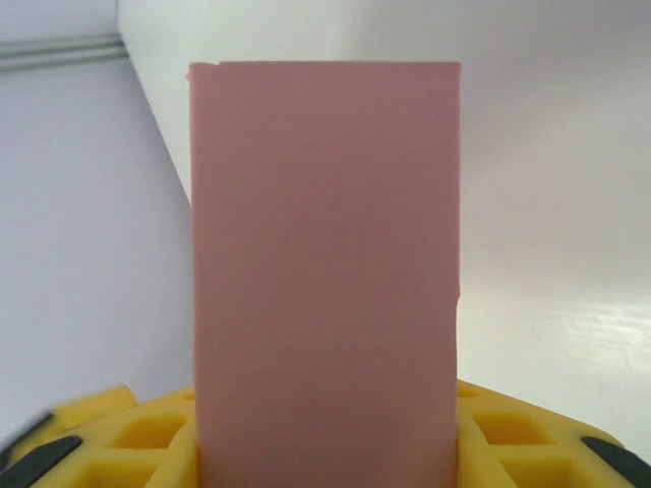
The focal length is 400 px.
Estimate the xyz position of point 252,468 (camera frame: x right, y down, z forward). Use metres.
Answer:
(-0.012, 0.035, 0.062)

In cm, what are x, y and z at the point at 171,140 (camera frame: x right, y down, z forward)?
(-26.2, -17.2, 66.4)

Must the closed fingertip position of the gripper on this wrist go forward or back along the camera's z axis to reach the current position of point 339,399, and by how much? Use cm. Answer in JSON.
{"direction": "back", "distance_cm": 3.2}

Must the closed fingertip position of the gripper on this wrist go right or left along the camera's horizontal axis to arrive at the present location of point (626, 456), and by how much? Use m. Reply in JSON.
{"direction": "right", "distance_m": 0.042}

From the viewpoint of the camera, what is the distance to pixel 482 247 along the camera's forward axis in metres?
0.21

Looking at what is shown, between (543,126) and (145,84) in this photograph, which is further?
(145,84)

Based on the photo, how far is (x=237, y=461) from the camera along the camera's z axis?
6.2 centimetres

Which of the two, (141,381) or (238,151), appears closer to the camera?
(238,151)

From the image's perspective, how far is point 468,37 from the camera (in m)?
0.18

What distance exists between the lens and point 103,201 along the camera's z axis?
2.239 ft

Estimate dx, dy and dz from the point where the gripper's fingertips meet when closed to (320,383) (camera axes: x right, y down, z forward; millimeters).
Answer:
(-2, -14, -32)

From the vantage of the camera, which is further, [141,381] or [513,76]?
[141,381]

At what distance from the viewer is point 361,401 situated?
0.06 m

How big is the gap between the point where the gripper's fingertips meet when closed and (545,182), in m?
0.14

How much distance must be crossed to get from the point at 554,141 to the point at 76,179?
0.72 meters

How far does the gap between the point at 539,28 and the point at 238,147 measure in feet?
0.49

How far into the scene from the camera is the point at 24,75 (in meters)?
0.64

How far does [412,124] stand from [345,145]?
1.1cm

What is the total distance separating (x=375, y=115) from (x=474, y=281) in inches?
7.44

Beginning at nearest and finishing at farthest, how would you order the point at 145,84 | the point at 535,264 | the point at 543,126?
the point at 543,126, the point at 535,264, the point at 145,84

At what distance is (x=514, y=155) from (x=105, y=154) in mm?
707

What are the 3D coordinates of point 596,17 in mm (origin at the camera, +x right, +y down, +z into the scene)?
(95, -79, 138)

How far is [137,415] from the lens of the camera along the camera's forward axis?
70 millimetres

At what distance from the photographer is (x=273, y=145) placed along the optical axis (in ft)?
0.20

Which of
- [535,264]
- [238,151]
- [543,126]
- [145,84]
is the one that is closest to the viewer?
[238,151]

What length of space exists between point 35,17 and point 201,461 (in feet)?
2.52

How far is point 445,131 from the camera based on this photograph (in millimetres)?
61
